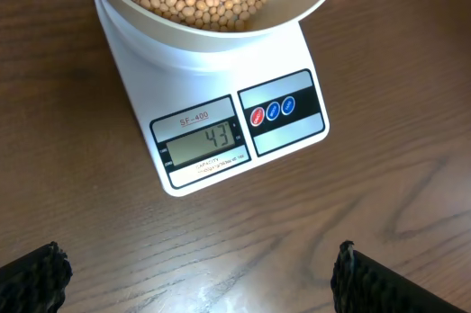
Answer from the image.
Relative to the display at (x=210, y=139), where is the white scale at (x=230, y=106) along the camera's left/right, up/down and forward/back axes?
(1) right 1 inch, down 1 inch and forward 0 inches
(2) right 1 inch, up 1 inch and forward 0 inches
2
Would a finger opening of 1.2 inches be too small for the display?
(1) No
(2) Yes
1
